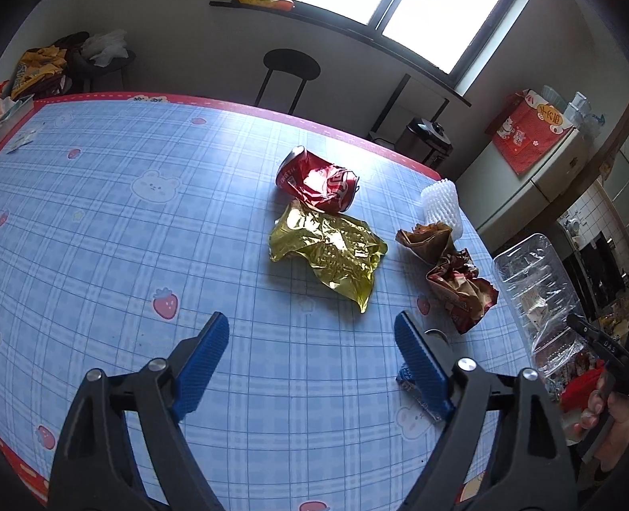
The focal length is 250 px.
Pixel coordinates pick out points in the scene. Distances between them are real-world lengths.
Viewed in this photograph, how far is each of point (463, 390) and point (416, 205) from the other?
0.417 meters

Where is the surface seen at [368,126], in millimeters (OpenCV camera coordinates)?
(321, -768, 1307)

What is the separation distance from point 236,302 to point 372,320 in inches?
5.65

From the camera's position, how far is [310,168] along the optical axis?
0.313 metres

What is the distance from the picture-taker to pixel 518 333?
30.5cm

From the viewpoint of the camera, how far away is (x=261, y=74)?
3.059 feet

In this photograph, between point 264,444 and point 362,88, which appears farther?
point 362,88

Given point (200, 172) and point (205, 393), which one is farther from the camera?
point (200, 172)

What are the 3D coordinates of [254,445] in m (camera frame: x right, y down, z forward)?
(-0.049, 0.155, 0.153)

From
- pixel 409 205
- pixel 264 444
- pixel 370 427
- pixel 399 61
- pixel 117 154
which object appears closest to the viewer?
pixel 264 444

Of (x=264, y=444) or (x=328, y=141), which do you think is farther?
(x=328, y=141)

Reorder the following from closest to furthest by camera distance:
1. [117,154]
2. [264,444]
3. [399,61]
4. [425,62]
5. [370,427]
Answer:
[264,444]
[370,427]
[117,154]
[399,61]
[425,62]

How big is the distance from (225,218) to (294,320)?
135mm

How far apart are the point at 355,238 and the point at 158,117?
0.384m

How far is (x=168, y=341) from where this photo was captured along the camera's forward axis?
17.3cm

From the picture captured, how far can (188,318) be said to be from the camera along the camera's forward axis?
0.191 metres

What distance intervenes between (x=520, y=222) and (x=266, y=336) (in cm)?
192.7

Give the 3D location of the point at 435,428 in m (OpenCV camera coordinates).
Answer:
(0.139, 0.200, 0.206)

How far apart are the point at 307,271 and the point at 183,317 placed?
0.444 ft

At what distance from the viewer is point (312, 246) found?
25.0 centimetres

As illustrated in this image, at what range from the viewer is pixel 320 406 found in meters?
0.191

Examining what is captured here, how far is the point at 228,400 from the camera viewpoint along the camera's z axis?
0.549 feet

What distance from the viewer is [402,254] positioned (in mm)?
335
